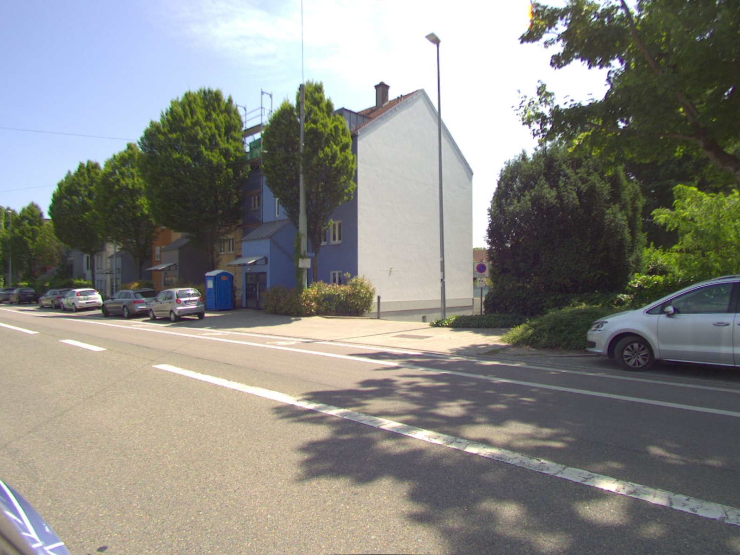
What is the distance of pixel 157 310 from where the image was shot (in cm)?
2267

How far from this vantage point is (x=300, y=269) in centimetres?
2161

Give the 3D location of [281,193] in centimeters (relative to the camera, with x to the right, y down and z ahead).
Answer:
(-455, -422, 2389)

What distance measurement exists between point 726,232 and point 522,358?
768 centimetres

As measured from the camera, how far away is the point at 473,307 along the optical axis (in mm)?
32690

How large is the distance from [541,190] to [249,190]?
21.7 m

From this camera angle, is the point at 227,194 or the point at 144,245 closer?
the point at 227,194

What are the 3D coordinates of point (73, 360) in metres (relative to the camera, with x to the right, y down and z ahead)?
(-5.76, 1.58, 9.15)

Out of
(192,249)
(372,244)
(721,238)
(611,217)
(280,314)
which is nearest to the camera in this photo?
(721,238)

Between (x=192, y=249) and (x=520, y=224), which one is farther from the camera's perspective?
(x=192, y=249)

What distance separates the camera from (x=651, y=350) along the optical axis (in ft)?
26.4

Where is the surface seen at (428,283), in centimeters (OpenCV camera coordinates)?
(367, 38, 2879)

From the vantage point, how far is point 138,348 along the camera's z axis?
434 inches

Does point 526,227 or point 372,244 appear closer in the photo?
point 526,227

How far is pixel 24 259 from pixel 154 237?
2948 centimetres

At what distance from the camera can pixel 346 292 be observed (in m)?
22.8

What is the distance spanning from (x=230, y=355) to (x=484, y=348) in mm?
6010

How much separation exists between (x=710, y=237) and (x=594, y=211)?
134 inches

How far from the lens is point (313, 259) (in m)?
23.3

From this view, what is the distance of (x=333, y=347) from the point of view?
11932 mm

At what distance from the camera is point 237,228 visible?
30810mm

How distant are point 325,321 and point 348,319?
69.8 inches

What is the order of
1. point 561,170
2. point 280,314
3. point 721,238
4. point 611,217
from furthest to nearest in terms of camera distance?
point 280,314 > point 561,170 > point 611,217 > point 721,238
